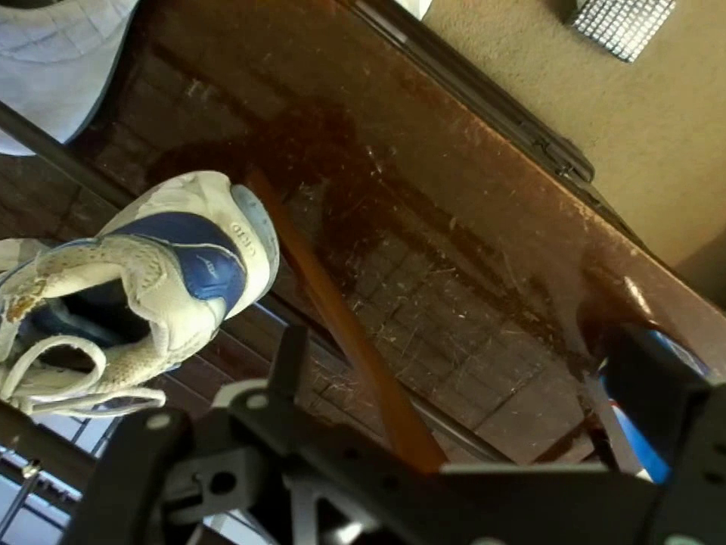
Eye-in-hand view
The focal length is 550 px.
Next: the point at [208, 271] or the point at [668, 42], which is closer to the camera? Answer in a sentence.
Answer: It looks like the point at [208, 271] is nearer.
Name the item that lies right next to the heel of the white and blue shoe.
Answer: A long brown wooden piece
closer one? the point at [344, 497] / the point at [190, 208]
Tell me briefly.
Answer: the point at [344, 497]
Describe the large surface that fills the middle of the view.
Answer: It is a dark brown, glossy surface with scuffs, scratches and reflections.
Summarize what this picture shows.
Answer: A worn white and blue shoe with laces sits by dark metal bars near a scuffed, shiny brown surface, with another pale item at the upper left, a beige area at the upper right and black gripper parts in the foreground.
